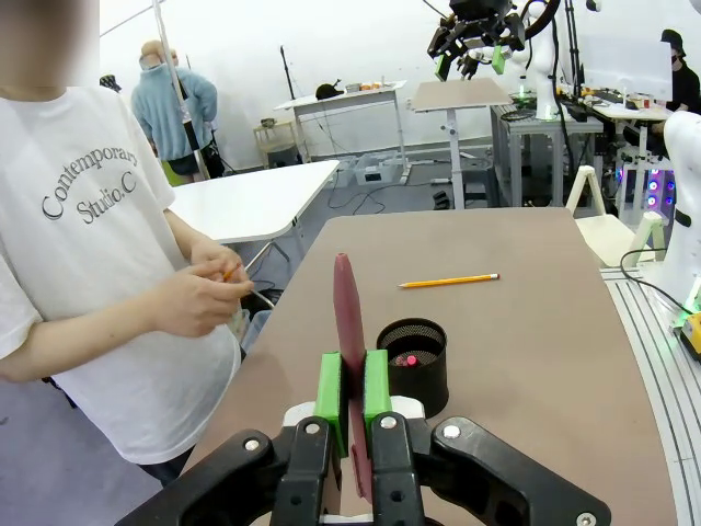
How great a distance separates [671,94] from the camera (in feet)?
5.26

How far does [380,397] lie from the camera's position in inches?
4.83

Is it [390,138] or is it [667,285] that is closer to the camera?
[667,285]

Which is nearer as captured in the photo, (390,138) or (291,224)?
(291,224)

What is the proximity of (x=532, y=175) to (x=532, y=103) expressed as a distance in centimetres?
52.4

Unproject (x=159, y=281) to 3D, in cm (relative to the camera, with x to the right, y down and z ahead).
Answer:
(-30.1, 1.4, 57.2)

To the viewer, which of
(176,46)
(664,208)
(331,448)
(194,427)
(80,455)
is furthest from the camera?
(176,46)

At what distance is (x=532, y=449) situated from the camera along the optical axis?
39.6 centimetres

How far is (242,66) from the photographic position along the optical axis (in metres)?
4.18

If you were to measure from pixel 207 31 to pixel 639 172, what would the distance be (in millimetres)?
4666

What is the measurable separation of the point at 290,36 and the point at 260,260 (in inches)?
106.92

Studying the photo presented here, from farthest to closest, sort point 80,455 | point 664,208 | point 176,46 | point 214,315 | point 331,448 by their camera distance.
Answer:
point 176,46, point 664,208, point 80,455, point 214,315, point 331,448

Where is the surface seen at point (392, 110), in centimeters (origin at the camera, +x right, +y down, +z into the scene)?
(44.1, -175.6, 404.8)

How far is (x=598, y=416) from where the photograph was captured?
1.323 ft

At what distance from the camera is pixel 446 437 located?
3.93 inches

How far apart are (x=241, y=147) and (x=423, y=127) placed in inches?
91.09

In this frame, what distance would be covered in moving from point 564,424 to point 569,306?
231 millimetres

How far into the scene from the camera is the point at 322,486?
0.09 meters

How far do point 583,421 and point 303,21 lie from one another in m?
4.51

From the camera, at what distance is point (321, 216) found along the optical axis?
3425 mm

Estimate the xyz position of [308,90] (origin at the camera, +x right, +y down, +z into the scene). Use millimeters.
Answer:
(-498, -2075, 4196)

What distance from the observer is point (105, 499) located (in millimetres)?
1353

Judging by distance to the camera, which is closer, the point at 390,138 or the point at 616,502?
the point at 616,502
